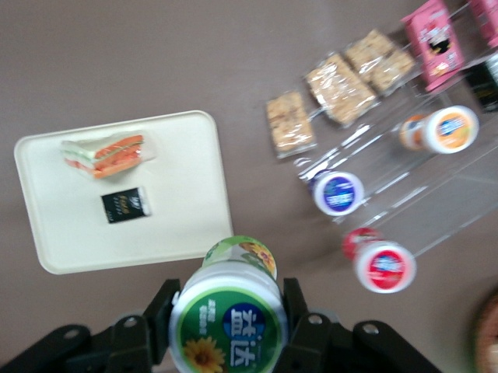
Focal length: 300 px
Question: Depth to the cream tray at 47,234, please.
Answer: It's roughly 22.7 inches from the lens.

Question: Compute the depth of the red-lidded bottle at 382,266 in camera coordinates.
Answer: About 12.4 inches from the camera.

Question: gripper aperture needed for the small black packet at 124,205?
Answer: About 2.1 inches, judging by the image.

Question: Which is further off, the wrapped sandwich at 105,153 or the green gum at 228,319?
Answer: That's the wrapped sandwich.

Question: What is the length of the small black packet at 124,205 at its widest or tallest, whichever is longer?
Answer: Best guess, 2.9 inches.

